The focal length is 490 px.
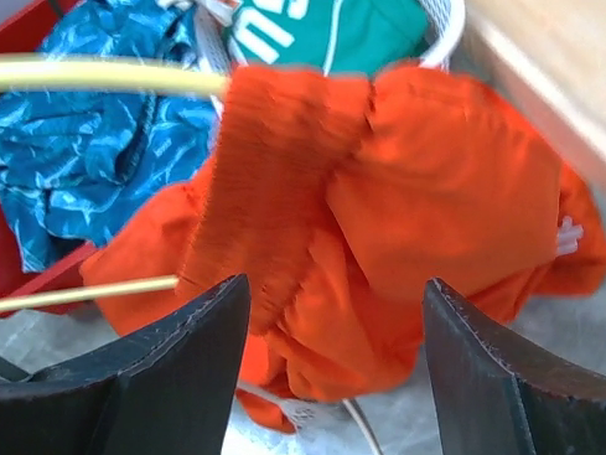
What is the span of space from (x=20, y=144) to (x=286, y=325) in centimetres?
45.7

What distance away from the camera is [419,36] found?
1.501 feet

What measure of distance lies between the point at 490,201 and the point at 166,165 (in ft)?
1.15

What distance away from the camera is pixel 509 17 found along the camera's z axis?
1.558ft

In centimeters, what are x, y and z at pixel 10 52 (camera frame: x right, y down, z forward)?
(-40.0, -24.0, 70.6)

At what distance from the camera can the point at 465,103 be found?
0.577ft

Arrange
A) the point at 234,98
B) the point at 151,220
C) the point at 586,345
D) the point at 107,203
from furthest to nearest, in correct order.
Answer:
the point at 107,203, the point at 151,220, the point at 586,345, the point at 234,98

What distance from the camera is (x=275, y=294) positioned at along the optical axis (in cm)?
21.1

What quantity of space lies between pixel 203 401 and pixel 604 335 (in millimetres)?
341

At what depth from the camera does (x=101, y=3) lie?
1.739ft

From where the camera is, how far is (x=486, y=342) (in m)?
0.09

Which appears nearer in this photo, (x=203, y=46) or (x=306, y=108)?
(x=306, y=108)

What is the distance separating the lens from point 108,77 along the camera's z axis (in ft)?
0.54

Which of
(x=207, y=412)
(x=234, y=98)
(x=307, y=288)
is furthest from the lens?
(x=307, y=288)

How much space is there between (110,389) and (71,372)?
0.01 meters

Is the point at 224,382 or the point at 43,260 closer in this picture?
the point at 224,382

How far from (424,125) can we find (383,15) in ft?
1.14

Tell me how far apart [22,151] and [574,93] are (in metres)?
0.56

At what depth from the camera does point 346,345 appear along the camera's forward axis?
0.741 feet

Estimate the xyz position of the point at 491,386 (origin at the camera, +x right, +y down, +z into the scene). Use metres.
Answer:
(0.028, 0.024, 0.071)

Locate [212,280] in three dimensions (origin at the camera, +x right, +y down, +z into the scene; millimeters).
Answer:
(-37, 22, 205)

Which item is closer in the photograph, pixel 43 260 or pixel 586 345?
pixel 586 345

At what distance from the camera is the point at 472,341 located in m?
0.09
